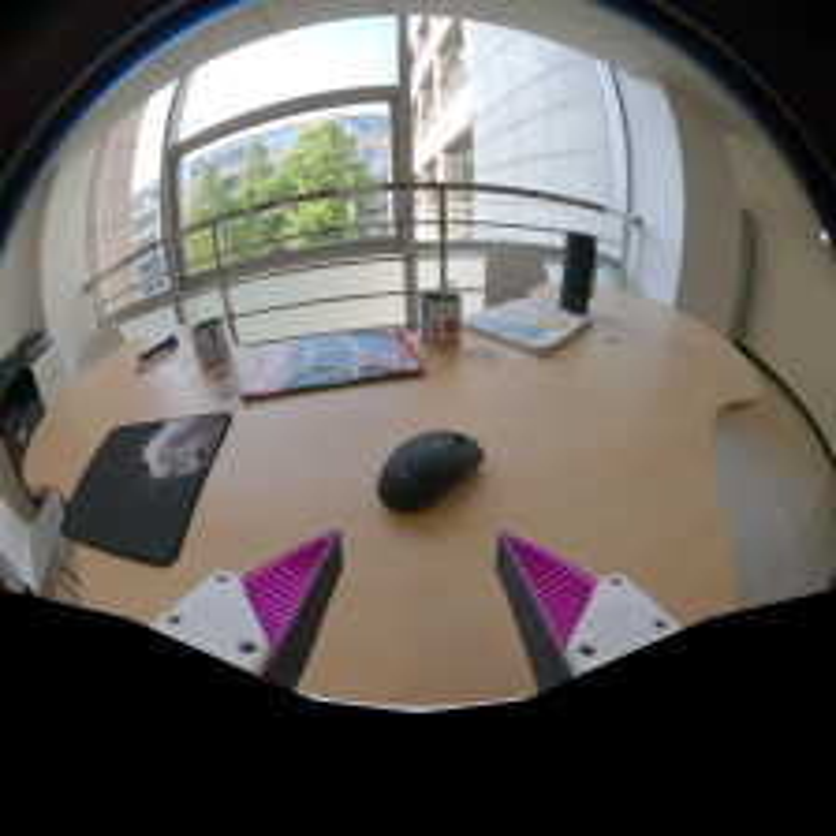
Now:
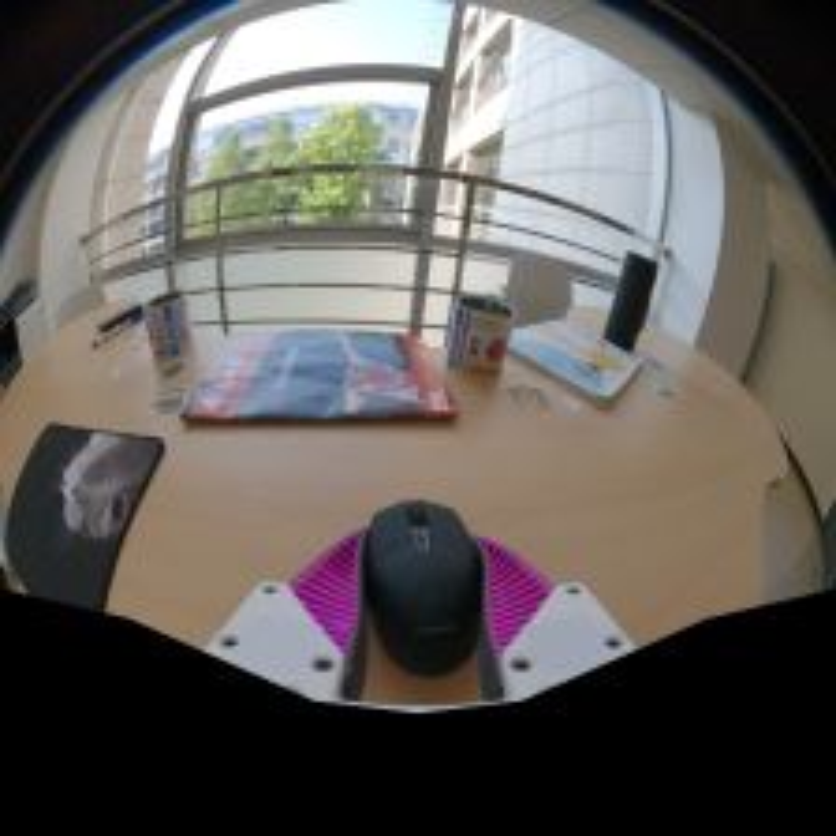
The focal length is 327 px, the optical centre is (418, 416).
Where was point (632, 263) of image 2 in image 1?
[571, 240]
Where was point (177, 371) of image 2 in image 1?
[226, 374]
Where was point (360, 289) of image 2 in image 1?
[356, 300]
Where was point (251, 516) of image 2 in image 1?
[299, 437]
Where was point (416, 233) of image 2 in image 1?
[399, 241]
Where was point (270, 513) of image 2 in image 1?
[311, 434]
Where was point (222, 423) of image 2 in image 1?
[270, 396]
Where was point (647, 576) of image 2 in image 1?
[566, 452]
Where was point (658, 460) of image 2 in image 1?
[588, 385]
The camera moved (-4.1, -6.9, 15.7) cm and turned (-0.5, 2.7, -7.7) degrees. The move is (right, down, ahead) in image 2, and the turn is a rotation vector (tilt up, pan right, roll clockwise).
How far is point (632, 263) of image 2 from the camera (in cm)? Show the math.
In image 1: (571, 240)
Lens distortion: too large to triangulate
Estimated depth ≈ 50.2 cm
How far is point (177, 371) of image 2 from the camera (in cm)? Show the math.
In image 1: (226, 374)
Lens distortion: too large to triangulate
Estimated depth ≈ 33.6 cm
